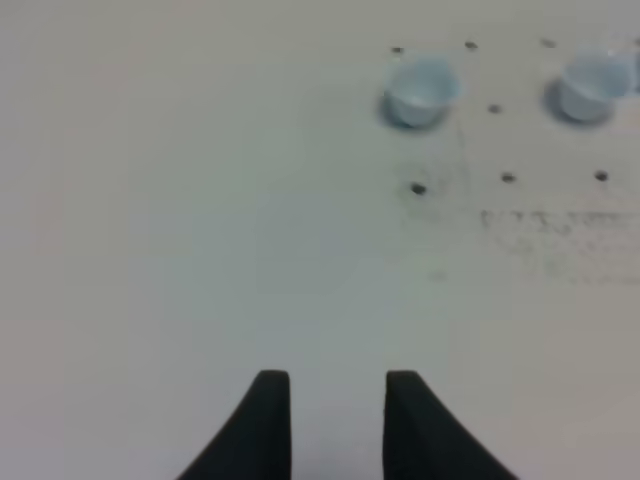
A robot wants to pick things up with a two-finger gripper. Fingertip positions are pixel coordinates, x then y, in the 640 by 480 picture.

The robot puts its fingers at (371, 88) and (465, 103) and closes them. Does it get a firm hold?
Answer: Yes

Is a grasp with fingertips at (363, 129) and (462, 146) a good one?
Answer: No

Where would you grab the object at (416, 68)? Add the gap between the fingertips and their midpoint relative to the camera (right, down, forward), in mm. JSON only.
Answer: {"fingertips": [[370, 95], [467, 116]], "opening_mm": 75, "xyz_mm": [70, -104, 458]}

